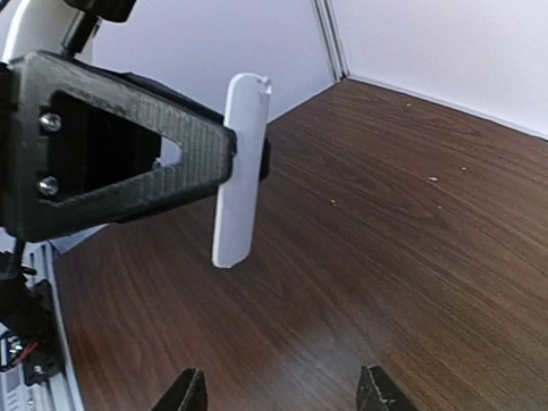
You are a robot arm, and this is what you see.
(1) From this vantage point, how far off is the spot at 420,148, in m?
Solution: Approximately 0.549 m.
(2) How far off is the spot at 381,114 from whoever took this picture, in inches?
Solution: Approximately 25.5 in.
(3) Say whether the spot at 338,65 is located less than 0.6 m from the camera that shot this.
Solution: No.
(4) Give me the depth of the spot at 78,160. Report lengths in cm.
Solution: Approximately 11.9 cm.
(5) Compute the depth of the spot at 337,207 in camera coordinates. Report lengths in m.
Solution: Approximately 0.508 m.
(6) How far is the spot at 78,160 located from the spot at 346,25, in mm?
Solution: Approximately 756 mm.
